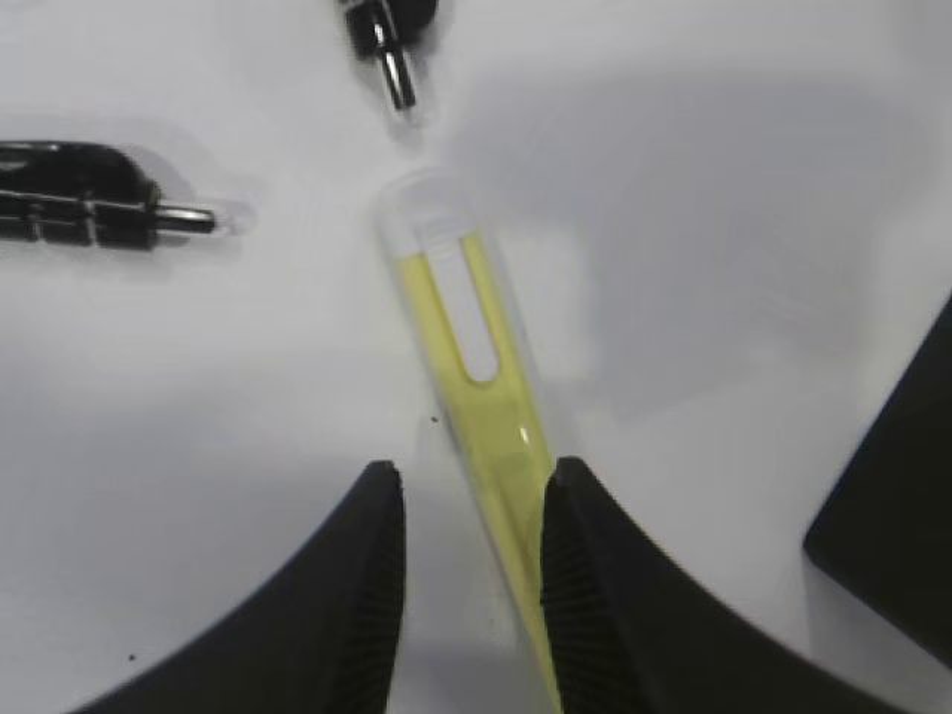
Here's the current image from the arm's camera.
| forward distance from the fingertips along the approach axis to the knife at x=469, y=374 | 15 mm |
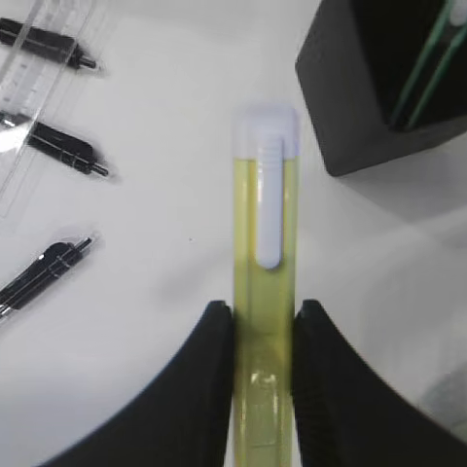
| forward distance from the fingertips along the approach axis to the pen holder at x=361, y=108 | 98 mm |
